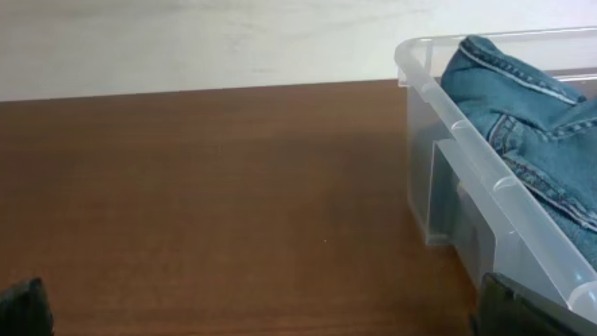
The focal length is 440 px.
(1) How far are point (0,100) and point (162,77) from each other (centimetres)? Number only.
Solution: 25.7
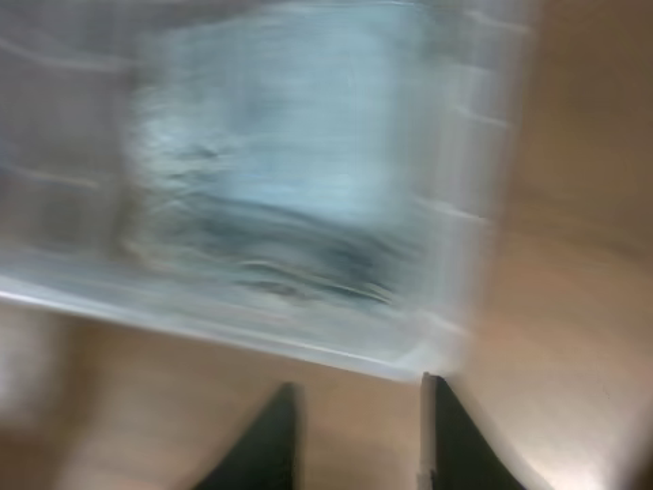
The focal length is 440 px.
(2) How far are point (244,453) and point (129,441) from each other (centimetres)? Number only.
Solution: 39.0
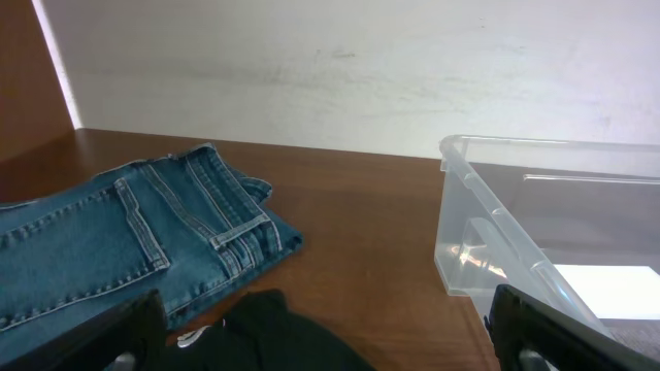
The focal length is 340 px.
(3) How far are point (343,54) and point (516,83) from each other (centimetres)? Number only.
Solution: 29.3
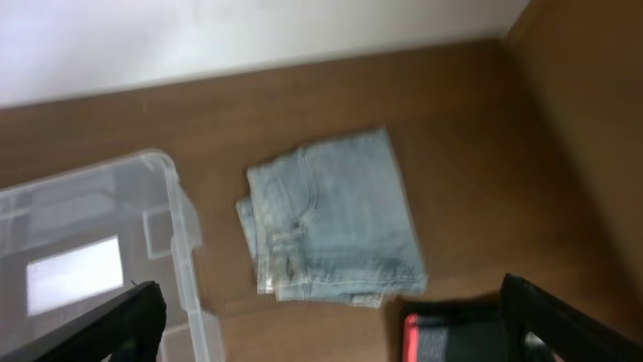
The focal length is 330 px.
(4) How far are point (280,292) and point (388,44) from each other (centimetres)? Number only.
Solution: 48.2
